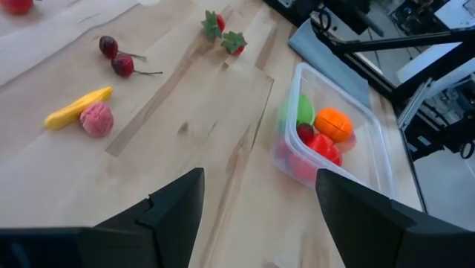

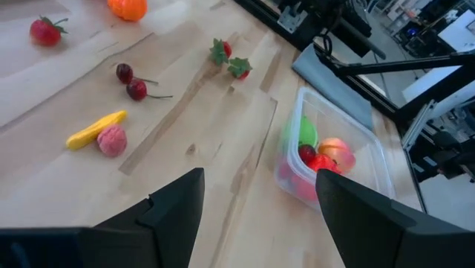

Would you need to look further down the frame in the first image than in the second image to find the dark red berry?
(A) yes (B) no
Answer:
B
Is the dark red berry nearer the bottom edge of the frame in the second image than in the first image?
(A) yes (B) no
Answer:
A
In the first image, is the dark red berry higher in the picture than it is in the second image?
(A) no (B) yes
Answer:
B
